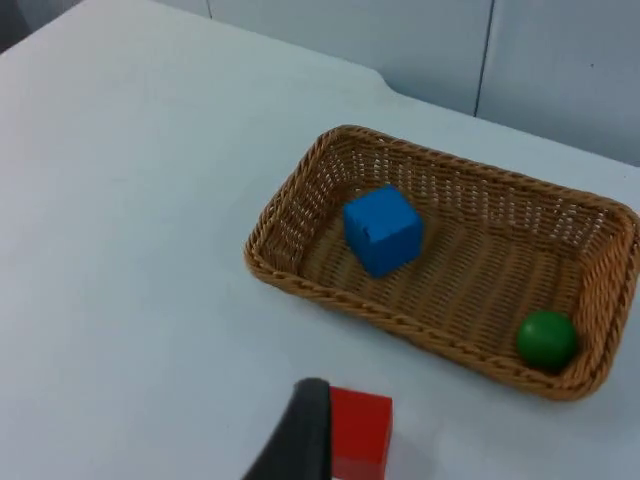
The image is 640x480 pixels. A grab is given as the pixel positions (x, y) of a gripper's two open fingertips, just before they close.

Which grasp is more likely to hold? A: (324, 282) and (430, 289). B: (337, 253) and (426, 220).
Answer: B

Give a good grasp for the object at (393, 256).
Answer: [[339, 254], [423, 216]]

